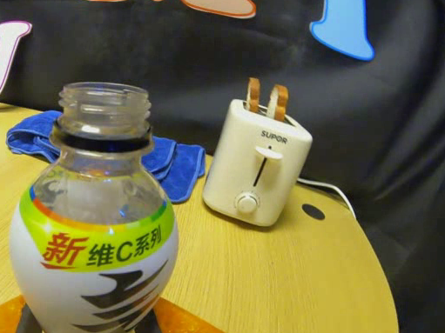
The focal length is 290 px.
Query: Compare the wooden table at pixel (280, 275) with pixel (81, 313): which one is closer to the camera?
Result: Pixel (81, 313).
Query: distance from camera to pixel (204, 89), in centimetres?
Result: Around 58.2 centimetres.
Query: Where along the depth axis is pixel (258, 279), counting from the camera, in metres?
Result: Around 0.312 metres.
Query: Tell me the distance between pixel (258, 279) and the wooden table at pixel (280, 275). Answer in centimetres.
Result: Around 4.0 centimetres.
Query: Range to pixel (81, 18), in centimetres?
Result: Around 49.9 centimetres.
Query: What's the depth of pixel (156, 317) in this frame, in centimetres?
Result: Around 11.2 centimetres.
